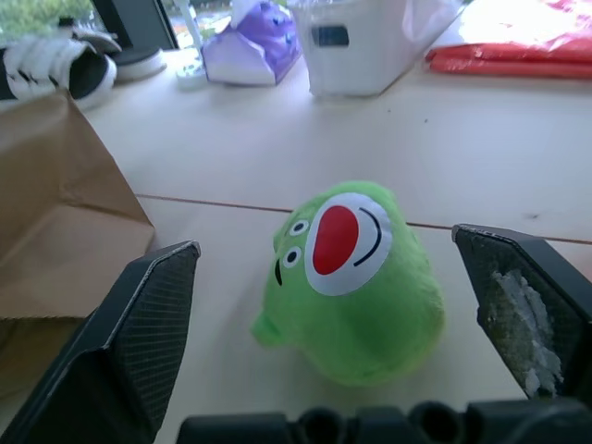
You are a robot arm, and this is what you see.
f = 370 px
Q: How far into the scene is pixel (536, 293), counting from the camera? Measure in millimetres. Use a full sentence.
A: Pixel (536, 293) appears at a camera distance of 68 mm.
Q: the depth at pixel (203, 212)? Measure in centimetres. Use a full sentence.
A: The distance from the camera to pixel (203, 212) is 27.3 cm.
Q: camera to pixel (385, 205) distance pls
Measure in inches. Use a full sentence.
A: The range from the camera to pixel (385, 205) is 6.1 in.
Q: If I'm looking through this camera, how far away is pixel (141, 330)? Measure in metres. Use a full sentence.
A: Pixel (141, 330) has a depth from the camera of 0.068 m.
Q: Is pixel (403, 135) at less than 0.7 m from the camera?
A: yes
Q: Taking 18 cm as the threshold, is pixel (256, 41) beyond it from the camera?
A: yes
